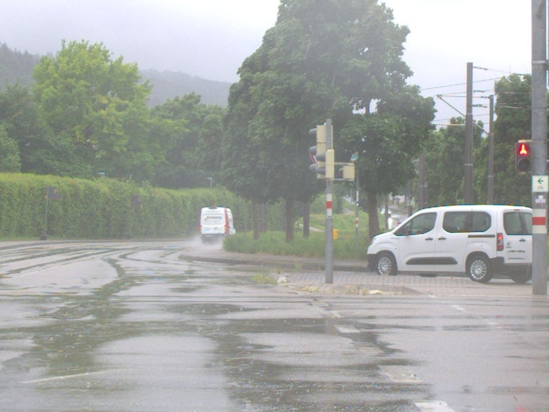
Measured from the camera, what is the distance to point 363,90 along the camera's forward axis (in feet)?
178

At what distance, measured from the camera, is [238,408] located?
12.7m

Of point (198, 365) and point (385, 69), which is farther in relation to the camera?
point (385, 69)

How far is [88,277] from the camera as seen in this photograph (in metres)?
37.8

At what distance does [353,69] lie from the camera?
52.9 metres

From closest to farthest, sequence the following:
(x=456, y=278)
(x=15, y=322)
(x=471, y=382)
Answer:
(x=471, y=382)
(x=15, y=322)
(x=456, y=278)

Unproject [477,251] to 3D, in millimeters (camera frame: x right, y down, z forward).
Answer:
(4689, 1040, 39704)

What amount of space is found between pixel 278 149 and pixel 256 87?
1035cm

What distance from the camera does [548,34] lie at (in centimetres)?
3193

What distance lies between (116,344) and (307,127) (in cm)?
3473

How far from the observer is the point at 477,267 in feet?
130

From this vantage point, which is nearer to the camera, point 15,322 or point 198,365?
point 198,365

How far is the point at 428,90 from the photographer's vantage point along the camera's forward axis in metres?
55.4

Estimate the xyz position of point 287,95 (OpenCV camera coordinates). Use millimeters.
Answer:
(406, -3397, 52923)

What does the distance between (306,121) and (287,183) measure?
10721 mm

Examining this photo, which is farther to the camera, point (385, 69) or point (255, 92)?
point (255, 92)

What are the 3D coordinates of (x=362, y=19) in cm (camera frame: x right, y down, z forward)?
(275, -581, 5383)

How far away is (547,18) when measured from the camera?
31.9 meters

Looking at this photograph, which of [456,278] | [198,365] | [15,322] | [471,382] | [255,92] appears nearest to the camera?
[471,382]

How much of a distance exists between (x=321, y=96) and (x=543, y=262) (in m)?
15.0

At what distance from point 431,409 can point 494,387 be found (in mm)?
1823

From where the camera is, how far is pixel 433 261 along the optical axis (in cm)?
4086

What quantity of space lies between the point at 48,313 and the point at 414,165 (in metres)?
29.8
